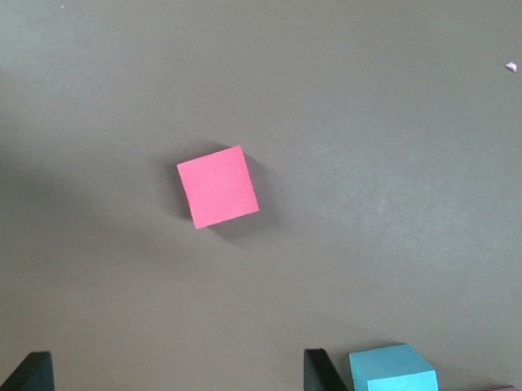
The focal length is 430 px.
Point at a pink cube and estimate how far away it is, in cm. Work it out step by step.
Position in the image: (216, 178)
Endpoints: (209, 155), (228, 219)
Size in the image = sqrt((228 - 209)^2 + (219 - 155)^2) = 67 px
True size ≈ 5.9 cm
Distance = focal length * true size / size in the image = 430 * 5.9 / 67 = 37.9 cm
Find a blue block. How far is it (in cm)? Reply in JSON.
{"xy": [394, 375], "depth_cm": 38.1}
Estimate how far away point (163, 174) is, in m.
0.437
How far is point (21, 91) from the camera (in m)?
0.440
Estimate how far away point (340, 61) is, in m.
0.419
